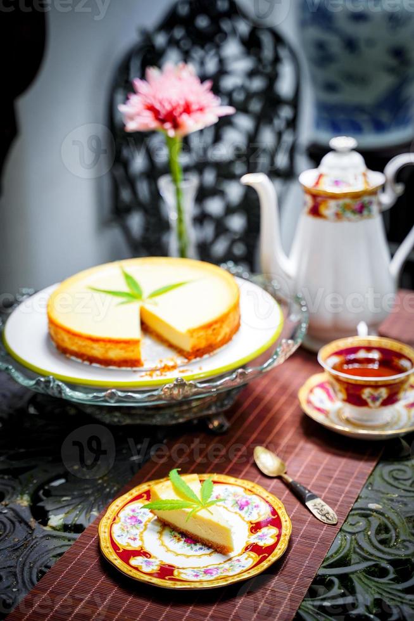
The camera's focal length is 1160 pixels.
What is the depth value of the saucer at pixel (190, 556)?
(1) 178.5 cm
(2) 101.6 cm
(2)
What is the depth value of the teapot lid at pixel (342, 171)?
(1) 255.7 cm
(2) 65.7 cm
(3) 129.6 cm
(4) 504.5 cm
(3)
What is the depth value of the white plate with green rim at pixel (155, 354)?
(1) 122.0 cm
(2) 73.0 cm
(1)
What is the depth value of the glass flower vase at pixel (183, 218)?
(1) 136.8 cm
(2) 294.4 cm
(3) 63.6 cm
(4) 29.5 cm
(1)
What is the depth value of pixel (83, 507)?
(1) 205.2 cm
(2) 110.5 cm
(2)
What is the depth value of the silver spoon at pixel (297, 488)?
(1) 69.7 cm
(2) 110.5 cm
(2)
